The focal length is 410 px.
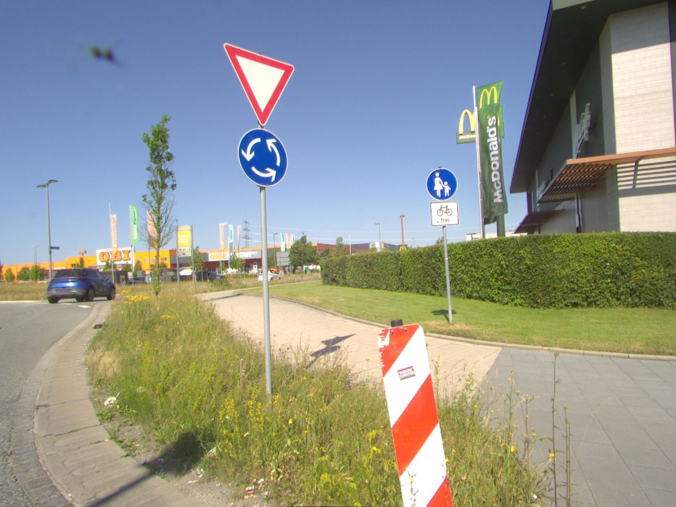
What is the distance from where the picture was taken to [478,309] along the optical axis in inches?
410

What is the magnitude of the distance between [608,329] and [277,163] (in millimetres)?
6279

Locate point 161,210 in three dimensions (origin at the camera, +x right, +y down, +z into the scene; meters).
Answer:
(-6.02, -1.42, 14.01)

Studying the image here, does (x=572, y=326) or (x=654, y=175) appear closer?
(x=572, y=326)

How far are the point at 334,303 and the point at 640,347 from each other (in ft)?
25.6

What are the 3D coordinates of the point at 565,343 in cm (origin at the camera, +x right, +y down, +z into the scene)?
(336, 128, 623)

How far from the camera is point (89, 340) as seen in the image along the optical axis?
8046mm

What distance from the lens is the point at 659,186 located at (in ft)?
44.6

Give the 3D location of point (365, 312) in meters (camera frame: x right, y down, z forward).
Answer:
(0.66, 1.39, 10.05)

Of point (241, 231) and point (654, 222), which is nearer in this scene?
point (654, 222)

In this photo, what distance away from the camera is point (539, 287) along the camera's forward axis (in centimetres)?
988

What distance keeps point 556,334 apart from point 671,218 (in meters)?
9.95

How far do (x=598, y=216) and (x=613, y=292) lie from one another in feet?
28.6

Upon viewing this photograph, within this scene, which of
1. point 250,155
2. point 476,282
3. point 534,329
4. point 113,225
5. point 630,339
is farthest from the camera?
point 113,225

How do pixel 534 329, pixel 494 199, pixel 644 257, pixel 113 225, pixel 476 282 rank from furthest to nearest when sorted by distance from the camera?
pixel 113 225, pixel 494 199, pixel 476 282, pixel 644 257, pixel 534 329

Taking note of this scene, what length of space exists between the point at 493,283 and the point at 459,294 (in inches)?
61.4

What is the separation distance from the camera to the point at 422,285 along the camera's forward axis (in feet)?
47.9

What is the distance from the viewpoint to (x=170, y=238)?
552 inches

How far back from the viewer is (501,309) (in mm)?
10031

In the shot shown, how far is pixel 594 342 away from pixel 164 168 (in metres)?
13.2

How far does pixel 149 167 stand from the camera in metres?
13.9

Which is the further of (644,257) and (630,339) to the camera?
(644,257)

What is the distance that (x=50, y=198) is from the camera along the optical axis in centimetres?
2568
